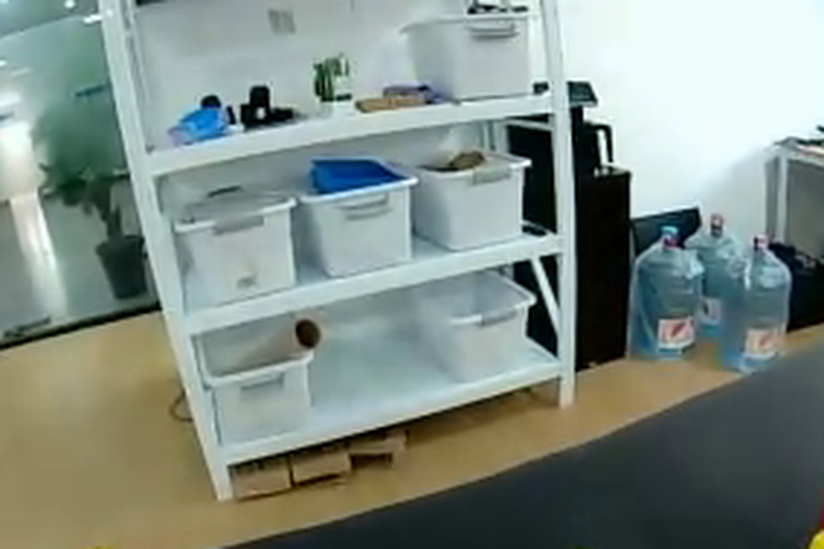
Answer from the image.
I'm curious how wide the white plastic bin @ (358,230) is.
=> It's about 0.268 m across.
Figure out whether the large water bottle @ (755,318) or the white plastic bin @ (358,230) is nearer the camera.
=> Going with the white plastic bin.
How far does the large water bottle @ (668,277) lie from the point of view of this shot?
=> The camera is 1.913 m from the large water bottle @ (668,277).
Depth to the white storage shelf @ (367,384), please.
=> The white storage shelf @ (367,384) sits about 1.868 m away.
